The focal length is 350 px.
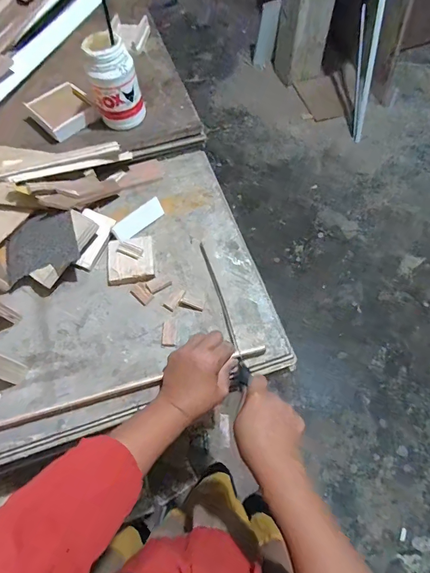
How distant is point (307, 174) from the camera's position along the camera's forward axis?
1792 millimetres

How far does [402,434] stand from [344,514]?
0.328 metres

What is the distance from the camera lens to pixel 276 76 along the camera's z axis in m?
2.136

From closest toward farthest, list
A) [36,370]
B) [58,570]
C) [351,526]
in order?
1. [58,570]
2. [36,370]
3. [351,526]

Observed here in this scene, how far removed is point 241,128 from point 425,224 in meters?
1.036

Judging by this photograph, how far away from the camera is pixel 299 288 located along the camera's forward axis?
4.965 feet

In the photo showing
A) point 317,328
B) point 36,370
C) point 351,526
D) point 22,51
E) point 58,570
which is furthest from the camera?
point 317,328

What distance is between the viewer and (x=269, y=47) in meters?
2.107

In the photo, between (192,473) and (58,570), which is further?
(192,473)

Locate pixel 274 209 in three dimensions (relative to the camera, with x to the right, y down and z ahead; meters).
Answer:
(0.278, -0.359, 1.660)

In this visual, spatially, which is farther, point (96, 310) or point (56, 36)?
point (56, 36)

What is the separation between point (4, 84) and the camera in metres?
0.694

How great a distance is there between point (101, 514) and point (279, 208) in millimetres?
1516

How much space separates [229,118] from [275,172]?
454mm

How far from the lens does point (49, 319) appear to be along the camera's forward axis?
0.545 metres

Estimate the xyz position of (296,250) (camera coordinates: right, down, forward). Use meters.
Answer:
(0.357, -0.157, 1.556)

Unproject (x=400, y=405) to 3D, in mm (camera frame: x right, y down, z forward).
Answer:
(660, 424, 1257)

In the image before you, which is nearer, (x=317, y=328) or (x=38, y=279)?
(x=38, y=279)

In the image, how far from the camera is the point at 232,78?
226.1 centimetres

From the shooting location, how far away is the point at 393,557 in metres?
1.067

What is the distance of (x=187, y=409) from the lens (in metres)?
0.427

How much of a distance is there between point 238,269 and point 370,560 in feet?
3.554

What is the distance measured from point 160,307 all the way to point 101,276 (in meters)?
0.113
